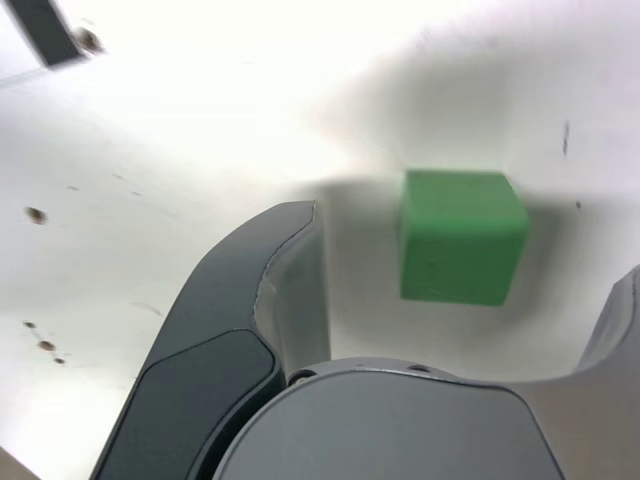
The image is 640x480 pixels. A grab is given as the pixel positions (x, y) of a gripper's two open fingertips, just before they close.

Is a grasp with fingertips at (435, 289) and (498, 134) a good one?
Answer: Yes

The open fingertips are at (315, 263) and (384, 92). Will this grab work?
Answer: No

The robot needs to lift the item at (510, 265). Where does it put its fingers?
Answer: [[378, 274], [541, 157]]

